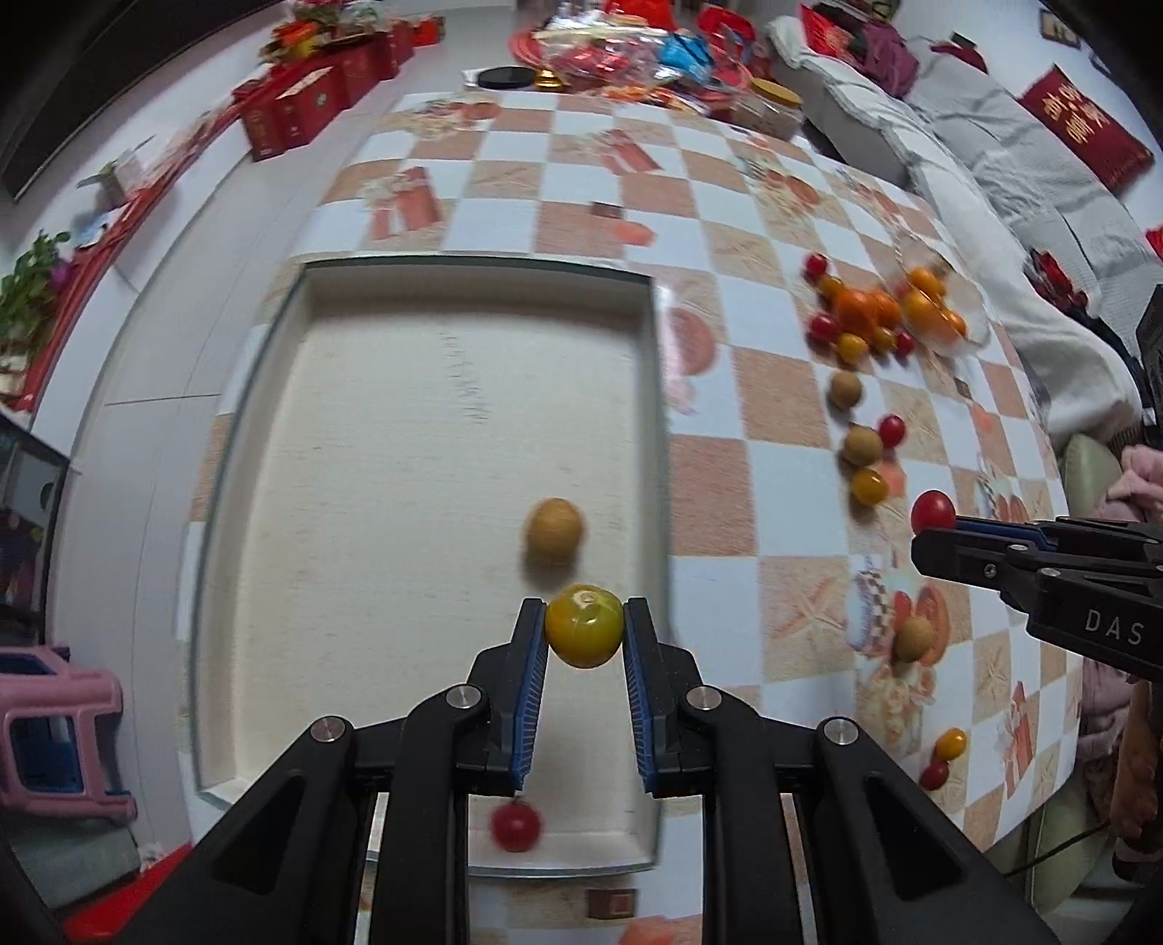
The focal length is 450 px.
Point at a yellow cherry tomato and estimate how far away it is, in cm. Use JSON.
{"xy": [585, 634], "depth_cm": 10.5}
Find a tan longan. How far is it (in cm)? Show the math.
Pixel: (555, 530)
Endpoints: (554, 498), (554, 568)
Size in the image = 568 − 498 = 70 px
Physical size ≈ 3.0 cm
Distance from the camera = focal length × physical size ÷ size in the image = 450 × 3.0 ÷ 70 = 19.3 cm
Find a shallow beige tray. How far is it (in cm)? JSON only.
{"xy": [349, 451], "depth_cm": 20.5}
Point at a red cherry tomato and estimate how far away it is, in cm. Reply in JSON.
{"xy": [516, 827], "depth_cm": 14.7}
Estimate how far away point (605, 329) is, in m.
0.250
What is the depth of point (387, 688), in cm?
17.4
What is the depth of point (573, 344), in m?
0.243
